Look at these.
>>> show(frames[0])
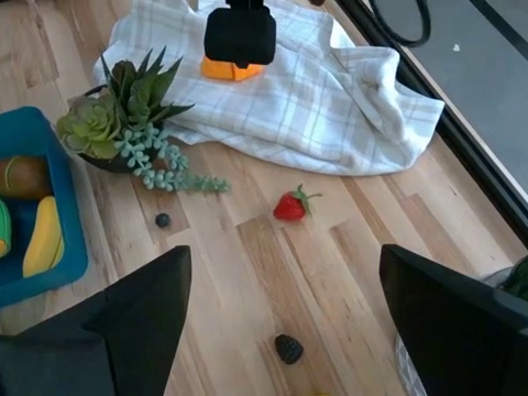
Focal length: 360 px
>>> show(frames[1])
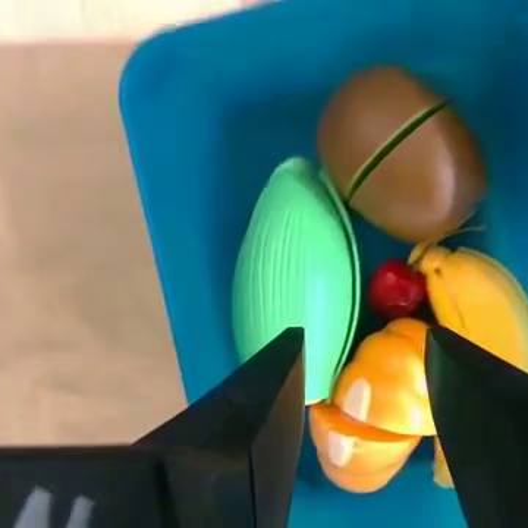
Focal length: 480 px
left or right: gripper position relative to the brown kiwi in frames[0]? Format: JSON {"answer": "right"}
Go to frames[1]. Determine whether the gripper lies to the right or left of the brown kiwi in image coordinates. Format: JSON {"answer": "left"}
